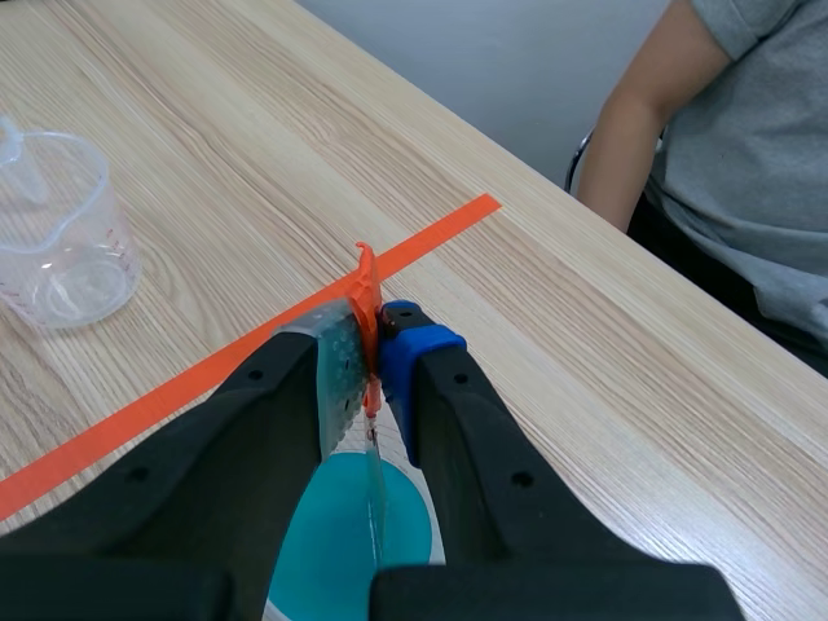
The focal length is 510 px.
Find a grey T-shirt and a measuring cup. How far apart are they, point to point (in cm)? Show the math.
Grey T-shirt: at (740, 168), depth ≈ 58.0 cm
Measuring cup: at (70, 268), depth ≈ 26.5 cm
Gap in the image plane ≈ 57.3 cm
Depth gap = 58.0 - 26.5 = 31.5 cm
Straight-line distance = √(gap in the image plane² + depth gap²) = √(57.3² + 31.5²) = 65.4 cm
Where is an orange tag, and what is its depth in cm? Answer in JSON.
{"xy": [360, 296], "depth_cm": 12.0}
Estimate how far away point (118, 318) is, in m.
0.322
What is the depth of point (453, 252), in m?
0.395
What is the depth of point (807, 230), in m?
0.555
